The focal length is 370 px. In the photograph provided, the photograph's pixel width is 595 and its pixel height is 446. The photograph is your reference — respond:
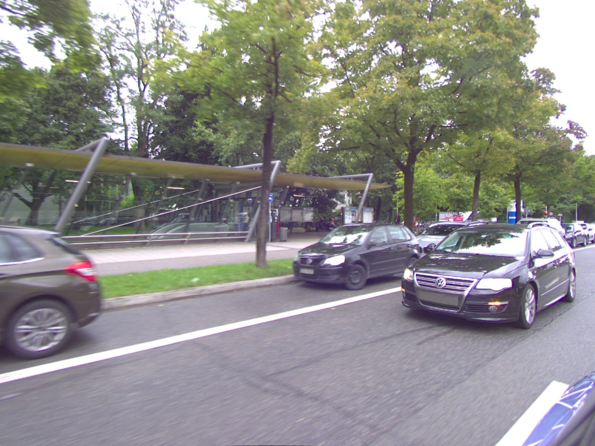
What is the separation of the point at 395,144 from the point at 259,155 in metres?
16.5

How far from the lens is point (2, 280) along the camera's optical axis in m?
3.60

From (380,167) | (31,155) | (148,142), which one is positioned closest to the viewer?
(31,155)

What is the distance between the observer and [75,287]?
7.04m

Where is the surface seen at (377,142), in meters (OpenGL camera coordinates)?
(3.04, 2.95, -14.36)

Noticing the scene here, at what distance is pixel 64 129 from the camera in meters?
28.5

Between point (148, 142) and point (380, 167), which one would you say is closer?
point (148, 142)

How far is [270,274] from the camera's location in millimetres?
9359

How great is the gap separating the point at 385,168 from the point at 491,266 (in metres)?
38.6

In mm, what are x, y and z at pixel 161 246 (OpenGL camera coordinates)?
(-5685, -947, -15076)

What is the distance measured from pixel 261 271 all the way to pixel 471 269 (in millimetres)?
5167

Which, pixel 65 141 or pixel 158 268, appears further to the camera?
pixel 65 141

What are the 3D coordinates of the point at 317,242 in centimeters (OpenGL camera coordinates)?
(49, -46, -929)

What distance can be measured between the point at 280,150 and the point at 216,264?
18472 millimetres

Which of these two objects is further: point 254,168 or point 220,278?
point 254,168

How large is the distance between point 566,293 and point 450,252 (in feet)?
7.58

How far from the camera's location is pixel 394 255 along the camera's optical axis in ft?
30.3

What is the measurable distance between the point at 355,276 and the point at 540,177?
22650mm

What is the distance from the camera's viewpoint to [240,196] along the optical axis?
2247 centimetres

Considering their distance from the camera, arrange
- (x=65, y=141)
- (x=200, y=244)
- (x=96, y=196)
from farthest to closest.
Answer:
(x=96, y=196)
(x=65, y=141)
(x=200, y=244)

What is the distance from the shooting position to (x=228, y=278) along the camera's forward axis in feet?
28.2

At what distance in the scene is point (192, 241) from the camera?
16958 millimetres

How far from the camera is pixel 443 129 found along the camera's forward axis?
49.5ft
